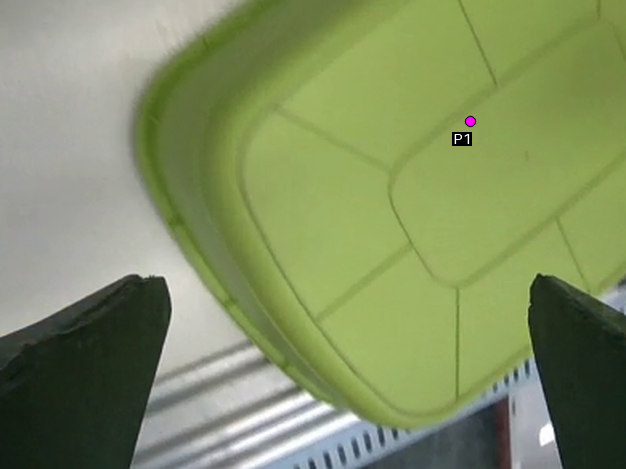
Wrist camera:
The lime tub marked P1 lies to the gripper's right.
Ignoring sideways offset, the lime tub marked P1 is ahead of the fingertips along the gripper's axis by 16.2cm.
